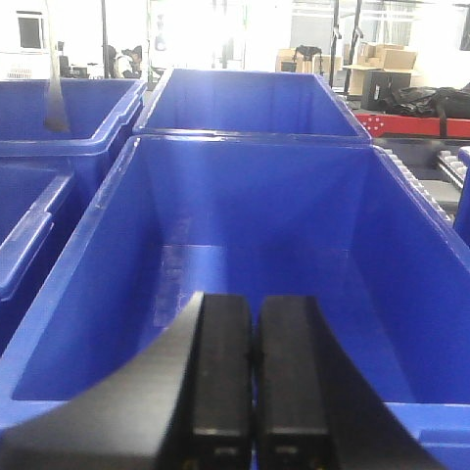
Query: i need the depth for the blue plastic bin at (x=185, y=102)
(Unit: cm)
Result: 109.3
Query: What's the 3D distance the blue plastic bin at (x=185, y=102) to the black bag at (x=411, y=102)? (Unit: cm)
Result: 196.6
